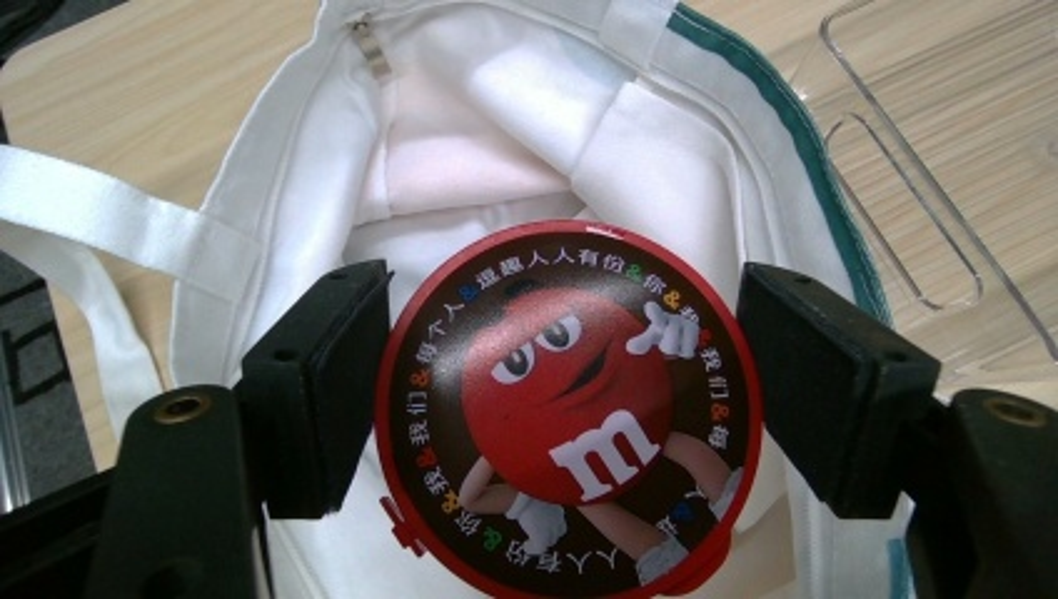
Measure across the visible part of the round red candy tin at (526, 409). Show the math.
Real span ≈ 5.4 cm
Opposite edges: (378, 409), (759, 409)
Apparent span = 759 - 378 = 381 px
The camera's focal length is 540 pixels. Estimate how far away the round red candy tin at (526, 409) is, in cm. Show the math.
Distance = focal length × real span / apparent span = 540 × 5.4 / 381 = 7.7 cm
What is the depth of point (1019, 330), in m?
0.251
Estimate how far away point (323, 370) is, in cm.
7.0
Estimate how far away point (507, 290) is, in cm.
8.1
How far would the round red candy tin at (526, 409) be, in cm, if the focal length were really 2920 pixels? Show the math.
Distance = focal length × real span / apparent span = 2920 × 5.4 / 381 = 41.4 cm
